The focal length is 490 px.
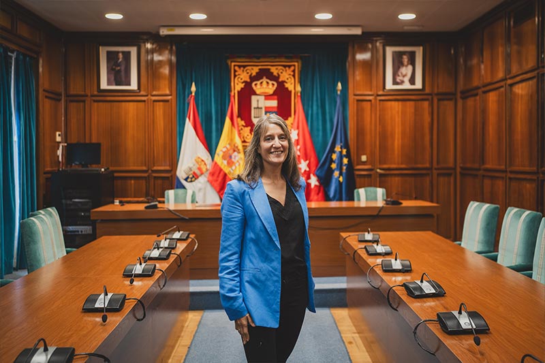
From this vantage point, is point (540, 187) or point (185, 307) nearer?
point (185, 307)

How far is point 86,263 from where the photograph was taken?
9.43 feet

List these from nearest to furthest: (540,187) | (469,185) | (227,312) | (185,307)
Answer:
(227,312) → (185,307) → (540,187) → (469,185)

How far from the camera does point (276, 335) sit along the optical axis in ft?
6.43

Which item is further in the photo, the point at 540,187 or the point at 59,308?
the point at 540,187

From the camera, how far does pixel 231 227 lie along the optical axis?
6.18 ft

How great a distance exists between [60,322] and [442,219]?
6146 mm

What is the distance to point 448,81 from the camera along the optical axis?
274 inches

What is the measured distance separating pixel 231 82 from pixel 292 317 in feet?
17.5

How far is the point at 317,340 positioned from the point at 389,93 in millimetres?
4365

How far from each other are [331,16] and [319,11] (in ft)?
0.81

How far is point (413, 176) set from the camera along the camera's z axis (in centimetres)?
700

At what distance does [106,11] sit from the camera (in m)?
5.75

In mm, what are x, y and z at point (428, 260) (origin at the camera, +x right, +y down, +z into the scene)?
(920, 467, 2904)

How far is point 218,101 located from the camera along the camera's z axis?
6910mm

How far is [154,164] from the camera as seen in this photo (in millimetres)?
6879

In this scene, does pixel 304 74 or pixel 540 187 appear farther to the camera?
pixel 304 74

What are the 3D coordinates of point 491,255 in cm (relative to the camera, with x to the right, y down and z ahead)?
(160, 54, 359)

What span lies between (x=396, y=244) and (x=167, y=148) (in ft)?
13.9

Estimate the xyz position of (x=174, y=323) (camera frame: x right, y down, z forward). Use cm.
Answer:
(-67, 97, 336)

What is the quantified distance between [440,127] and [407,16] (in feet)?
5.68

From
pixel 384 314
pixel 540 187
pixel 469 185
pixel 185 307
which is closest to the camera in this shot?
pixel 384 314

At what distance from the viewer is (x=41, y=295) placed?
2180 mm
